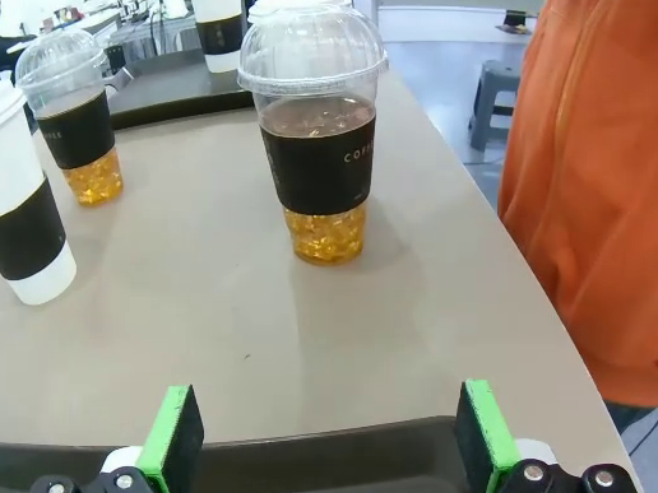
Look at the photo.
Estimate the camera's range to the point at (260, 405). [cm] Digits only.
25.1
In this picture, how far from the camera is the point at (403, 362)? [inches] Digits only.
10.6
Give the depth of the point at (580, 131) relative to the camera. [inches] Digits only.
12.3
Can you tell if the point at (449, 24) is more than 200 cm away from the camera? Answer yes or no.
yes
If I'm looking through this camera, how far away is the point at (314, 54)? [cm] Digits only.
23.8
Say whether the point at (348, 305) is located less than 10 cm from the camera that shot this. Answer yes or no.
no
